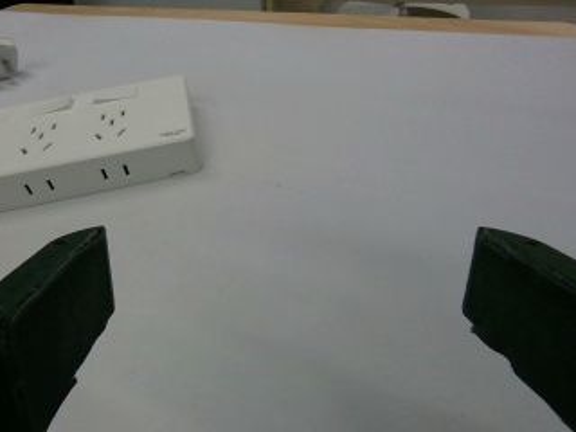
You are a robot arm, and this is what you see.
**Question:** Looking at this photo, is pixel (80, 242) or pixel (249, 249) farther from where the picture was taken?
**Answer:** Pixel (249, 249), it's more distant.

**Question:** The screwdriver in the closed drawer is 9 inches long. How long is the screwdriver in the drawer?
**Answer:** The screwdriver is 9 inches long.

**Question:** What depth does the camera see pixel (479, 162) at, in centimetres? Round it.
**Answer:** Maybe 22cm.

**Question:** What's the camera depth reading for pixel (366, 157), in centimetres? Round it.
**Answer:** Depth: 23cm.

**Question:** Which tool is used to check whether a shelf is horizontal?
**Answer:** A spirit level.

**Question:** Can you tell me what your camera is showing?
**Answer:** A white power strip lies on the left side of a pale tabletop, with my two dark gripper fingers open in the foreground.

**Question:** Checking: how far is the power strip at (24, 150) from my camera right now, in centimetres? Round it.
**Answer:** Maybe 21cm.

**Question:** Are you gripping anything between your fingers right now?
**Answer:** No, nothing.

